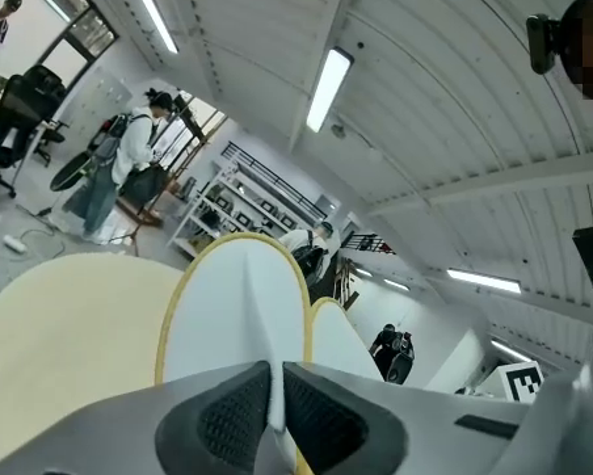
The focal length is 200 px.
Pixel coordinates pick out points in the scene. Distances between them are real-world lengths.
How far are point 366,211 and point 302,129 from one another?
195.7 centimetres

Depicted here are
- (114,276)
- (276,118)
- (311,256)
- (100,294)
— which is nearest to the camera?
(100,294)

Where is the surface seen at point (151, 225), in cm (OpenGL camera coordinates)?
(-264.0, 29.7, -312.5)

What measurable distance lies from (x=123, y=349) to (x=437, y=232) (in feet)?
12.648

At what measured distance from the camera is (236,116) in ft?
12.253

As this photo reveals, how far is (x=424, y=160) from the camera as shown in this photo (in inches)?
82.81

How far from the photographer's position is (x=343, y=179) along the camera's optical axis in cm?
386.9

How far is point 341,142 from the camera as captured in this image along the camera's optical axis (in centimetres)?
290.4

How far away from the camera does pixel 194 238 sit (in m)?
3.318

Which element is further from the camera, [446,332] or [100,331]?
[446,332]

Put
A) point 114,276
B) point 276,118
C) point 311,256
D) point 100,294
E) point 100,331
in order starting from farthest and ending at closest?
point 276,118
point 311,256
point 114,276
point 100,294
point 100,331

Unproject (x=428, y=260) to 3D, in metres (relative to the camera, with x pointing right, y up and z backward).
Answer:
(2.896, -0.434, -3.966)

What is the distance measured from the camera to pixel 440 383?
3.330 meters

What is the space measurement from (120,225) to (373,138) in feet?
12.076

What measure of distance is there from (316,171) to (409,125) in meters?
2.199

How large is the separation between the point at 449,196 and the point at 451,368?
413.4 centimetres

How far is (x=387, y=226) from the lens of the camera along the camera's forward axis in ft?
13.301

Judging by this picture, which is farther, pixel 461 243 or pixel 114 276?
pixel 461 243

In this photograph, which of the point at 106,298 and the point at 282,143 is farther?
the point at 282,143

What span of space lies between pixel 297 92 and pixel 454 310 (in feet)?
18.165

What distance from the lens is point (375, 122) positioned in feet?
7.076

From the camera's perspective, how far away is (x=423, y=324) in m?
4.468

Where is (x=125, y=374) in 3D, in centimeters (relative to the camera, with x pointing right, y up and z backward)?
(-29.2, -22.8, -21.8)
